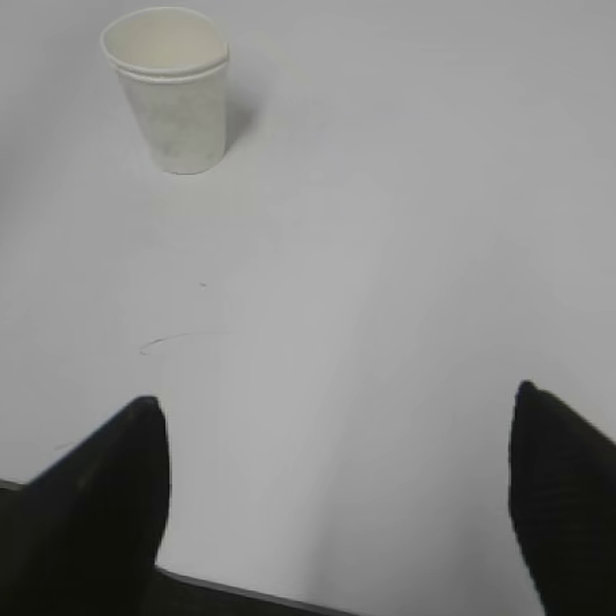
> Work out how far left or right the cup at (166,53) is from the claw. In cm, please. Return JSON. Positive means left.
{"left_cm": 11}
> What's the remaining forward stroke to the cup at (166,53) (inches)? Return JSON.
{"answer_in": 15}
